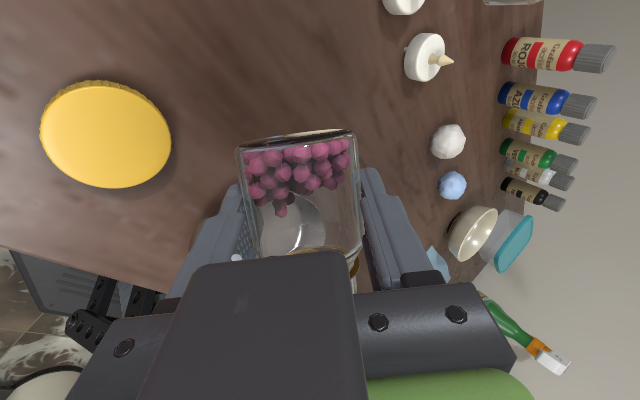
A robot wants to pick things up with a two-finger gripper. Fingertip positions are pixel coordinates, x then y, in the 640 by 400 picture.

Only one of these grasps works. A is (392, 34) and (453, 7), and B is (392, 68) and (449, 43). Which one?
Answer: B

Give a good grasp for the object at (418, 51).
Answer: [[412, 93], [432, 17]]

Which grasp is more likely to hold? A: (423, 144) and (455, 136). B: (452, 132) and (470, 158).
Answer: A

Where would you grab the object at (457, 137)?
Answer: [[422, 170], [458, 105]]

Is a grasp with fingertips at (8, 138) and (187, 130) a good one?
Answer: Yes

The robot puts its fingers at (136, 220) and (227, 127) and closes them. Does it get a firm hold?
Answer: No

